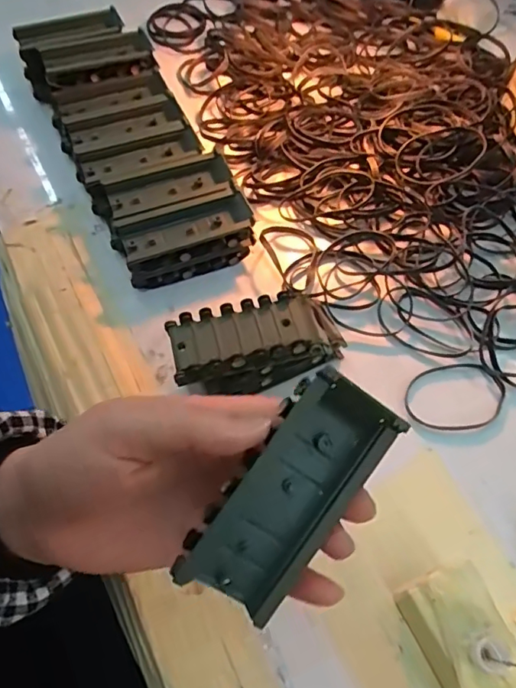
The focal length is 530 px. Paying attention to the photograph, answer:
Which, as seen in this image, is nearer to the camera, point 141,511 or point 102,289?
point 141,511

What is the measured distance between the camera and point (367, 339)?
1.218ft

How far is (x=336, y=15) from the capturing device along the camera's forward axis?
584mm

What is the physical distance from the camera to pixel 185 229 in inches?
15.55

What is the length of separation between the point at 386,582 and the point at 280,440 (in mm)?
144

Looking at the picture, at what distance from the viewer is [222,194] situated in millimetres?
413

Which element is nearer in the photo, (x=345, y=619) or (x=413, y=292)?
(x=345, y=619)

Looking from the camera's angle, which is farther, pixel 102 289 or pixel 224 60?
pixel 224 60

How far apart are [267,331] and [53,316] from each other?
16.3cm

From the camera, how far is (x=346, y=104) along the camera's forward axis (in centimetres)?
50.5

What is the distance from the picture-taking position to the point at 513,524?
30.2 cm

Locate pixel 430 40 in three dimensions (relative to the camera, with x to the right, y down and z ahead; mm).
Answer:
(188, -329, 567)

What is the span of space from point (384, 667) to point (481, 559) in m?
0.08

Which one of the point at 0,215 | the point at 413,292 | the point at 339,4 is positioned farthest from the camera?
the point at 339,4

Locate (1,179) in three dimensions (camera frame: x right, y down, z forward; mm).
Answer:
(-215, -138, 451)

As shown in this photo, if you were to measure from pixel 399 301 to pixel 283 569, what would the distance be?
241 mm

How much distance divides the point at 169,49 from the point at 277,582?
56.1cm

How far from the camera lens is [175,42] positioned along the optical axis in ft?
1.90

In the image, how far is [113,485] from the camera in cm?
20.2

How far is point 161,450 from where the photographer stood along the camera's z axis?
7.83 inches

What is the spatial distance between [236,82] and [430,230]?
23.6 centimetres

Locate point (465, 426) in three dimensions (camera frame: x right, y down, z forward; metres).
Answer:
(0.135, 0.053, 0.335)

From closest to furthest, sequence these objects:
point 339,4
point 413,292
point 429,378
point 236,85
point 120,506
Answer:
1. point 120,506
2. point 429,378
3. point 413,292
4. point 236,85
5. point 339,4
